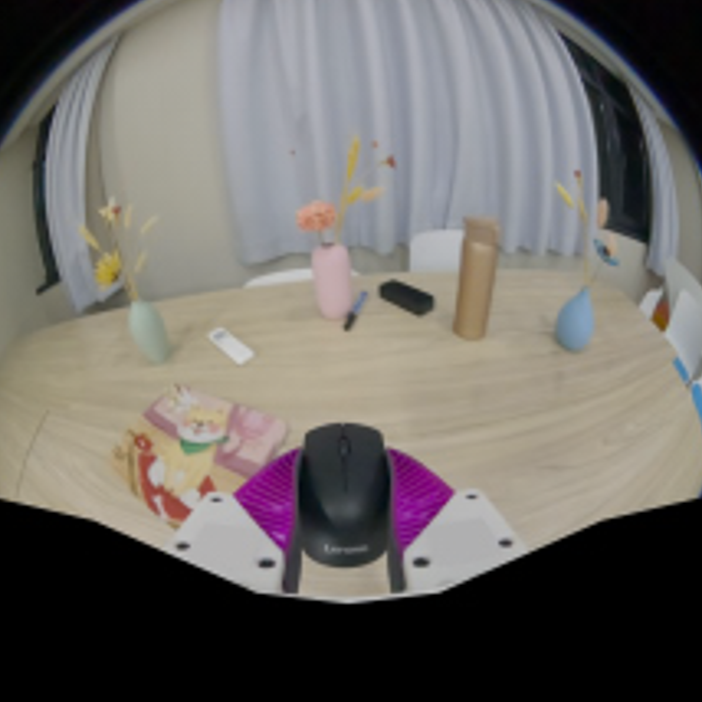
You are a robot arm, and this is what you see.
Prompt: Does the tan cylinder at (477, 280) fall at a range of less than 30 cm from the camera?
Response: no

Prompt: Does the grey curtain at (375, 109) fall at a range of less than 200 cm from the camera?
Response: yes

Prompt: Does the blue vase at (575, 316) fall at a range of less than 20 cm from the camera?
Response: no

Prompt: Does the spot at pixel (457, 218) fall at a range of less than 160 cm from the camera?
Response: yes

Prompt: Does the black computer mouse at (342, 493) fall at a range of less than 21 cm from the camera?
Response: yes

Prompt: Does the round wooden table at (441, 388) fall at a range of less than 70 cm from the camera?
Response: yes

